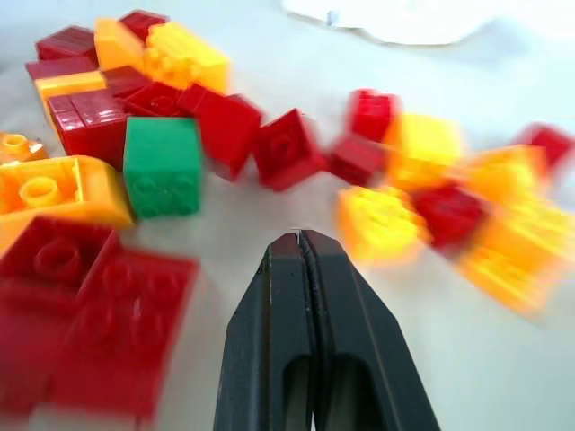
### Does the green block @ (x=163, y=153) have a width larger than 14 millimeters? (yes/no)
Yes

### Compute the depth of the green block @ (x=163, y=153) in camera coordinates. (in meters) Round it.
0.16 meters

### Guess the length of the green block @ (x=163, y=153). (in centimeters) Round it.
5 centimeters

